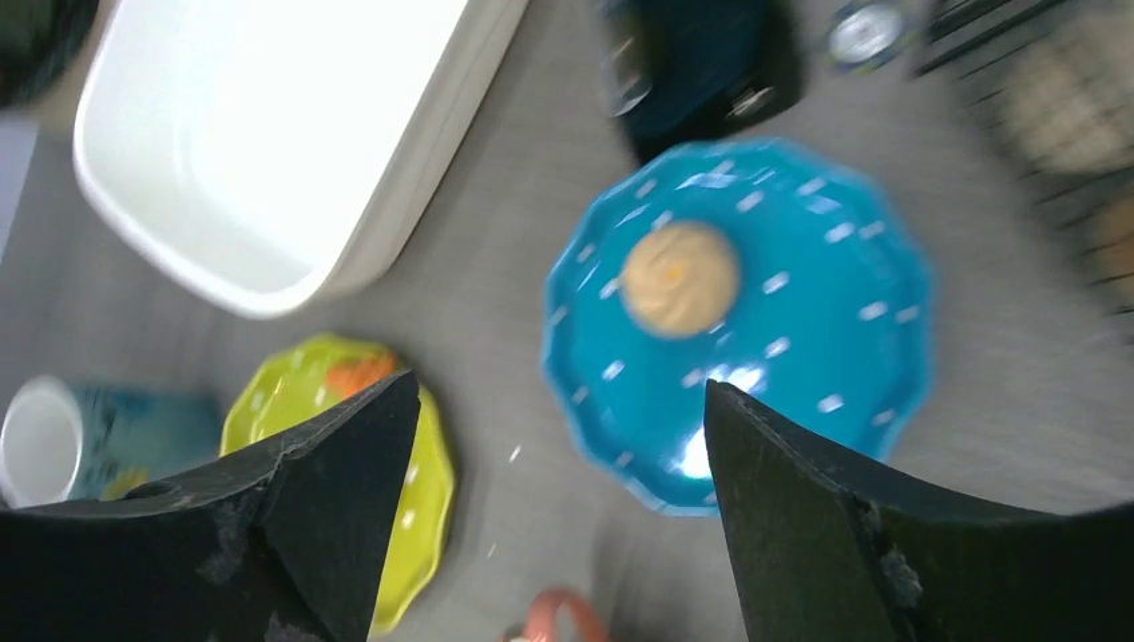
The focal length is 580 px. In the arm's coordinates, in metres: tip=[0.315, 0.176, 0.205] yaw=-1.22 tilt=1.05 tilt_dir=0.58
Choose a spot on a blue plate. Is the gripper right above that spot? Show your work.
Blue plate: at (816, 344)
Going straight down, the gripper lands at: (683, 394)
Offset right in the image ≈ 0.069 m
Offset up in the image ≈ 0.026 m
Image right, in the arm's axes = (cos(yaw), sin(yaw)) = (cos(-1.22), sin(-1.22)) = (0.344, -0.939)
Image up, in the arm's axes = (-sin(yaw), cos(yaw)) = (0.939, 0.344)
Move = offset right * image right + offset up * image up = 0.069 * (0.344, -0.939) + 0.026 * (0.939, 0.344) = (0.048, -0.056) m
Target = tip + move = (0.315, 0.176) + (0.048, -0.056) = (0.363, 0.120) m
Distance to move = sqrt(0.048^2 + (-0.056)^2) = 0.074 m
Lined up (within 0.02 m)? 0.074 >= 0.02, so no
